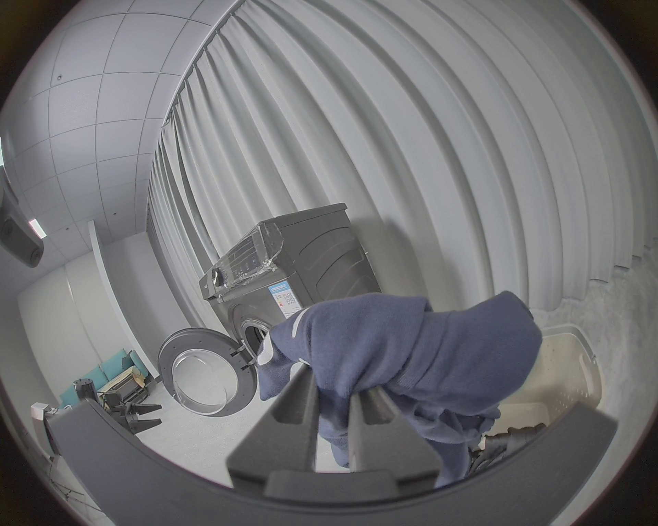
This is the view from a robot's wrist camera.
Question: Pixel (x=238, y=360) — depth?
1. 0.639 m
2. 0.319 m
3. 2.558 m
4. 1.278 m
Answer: 1.

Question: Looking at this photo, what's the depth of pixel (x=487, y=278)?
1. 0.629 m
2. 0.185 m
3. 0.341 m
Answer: 1.

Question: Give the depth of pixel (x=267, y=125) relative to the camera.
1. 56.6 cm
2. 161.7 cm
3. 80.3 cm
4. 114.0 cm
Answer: 3.

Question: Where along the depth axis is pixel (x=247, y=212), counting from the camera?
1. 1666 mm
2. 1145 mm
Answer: 2.

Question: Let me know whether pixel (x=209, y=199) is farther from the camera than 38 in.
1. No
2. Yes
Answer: 2.

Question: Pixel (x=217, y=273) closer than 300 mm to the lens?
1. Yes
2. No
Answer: 2.

